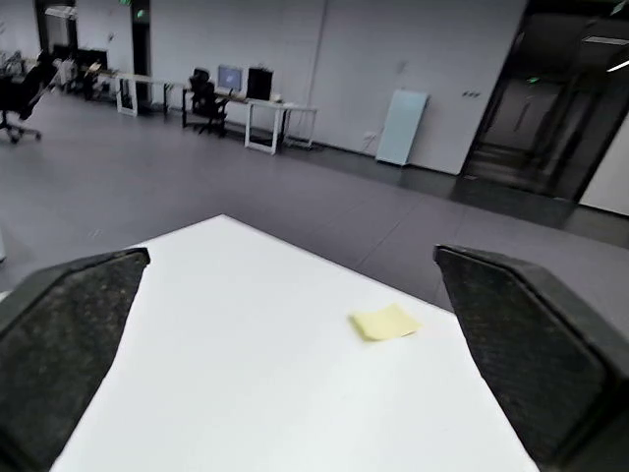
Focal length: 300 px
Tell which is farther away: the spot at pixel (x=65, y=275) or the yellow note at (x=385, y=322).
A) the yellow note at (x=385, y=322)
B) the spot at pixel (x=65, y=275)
A) the yellow note at (x=385, y=322)
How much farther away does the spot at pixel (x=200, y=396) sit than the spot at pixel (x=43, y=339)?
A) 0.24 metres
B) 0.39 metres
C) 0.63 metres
A) 0.24 metres
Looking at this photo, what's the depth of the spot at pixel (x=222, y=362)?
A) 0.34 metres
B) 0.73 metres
A) 0.34 metres
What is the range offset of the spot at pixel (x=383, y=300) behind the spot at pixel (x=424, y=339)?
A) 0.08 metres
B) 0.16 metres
A) 0.08 metres
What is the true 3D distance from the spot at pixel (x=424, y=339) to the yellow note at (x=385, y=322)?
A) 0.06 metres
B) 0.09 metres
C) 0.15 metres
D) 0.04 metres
A) 0.06 metres
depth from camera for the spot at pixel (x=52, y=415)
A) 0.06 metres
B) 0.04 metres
A) 0.06 metres
